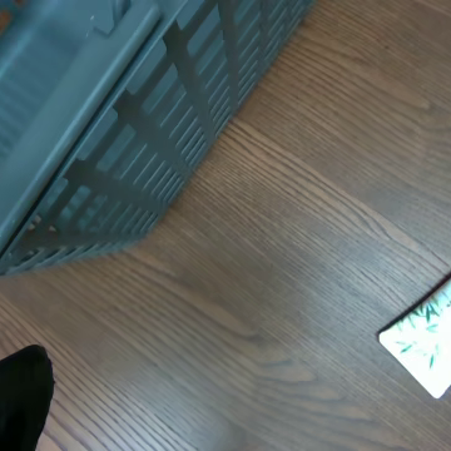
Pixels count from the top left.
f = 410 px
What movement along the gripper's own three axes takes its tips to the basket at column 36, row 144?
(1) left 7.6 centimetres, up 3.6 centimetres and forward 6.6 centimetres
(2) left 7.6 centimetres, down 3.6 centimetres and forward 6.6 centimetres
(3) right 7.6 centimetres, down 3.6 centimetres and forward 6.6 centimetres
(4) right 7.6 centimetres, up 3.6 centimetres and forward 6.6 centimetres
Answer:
1
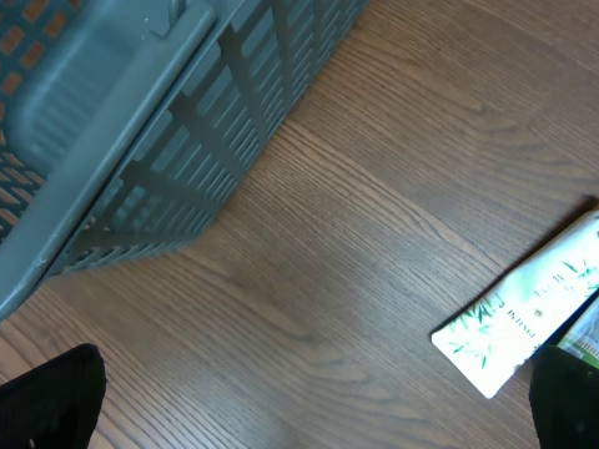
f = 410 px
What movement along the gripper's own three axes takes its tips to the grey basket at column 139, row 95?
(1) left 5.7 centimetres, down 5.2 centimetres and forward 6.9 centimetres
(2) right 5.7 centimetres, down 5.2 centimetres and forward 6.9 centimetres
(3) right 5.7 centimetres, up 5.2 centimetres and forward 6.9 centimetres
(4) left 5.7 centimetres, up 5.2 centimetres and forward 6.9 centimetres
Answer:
4
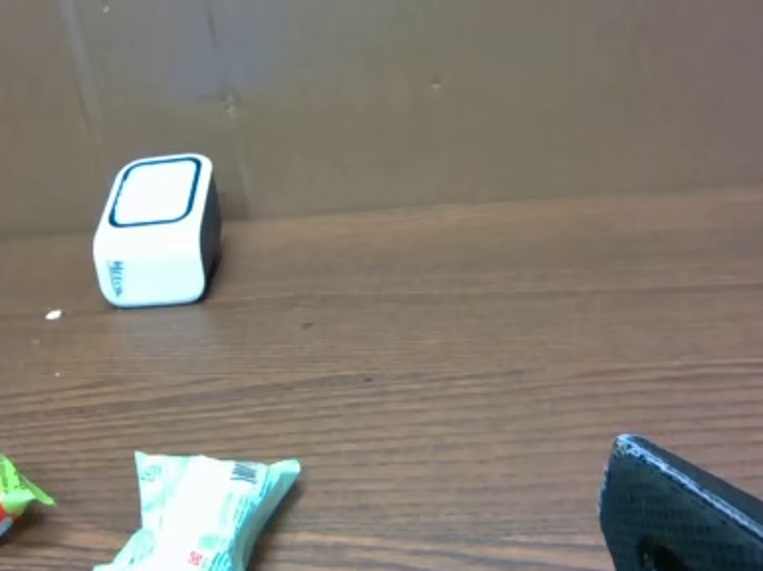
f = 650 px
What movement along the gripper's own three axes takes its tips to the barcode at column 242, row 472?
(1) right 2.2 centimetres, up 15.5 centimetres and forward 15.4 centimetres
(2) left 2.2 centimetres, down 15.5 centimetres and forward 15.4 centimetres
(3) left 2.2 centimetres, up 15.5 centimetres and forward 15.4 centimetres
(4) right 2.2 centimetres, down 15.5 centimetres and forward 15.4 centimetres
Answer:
2
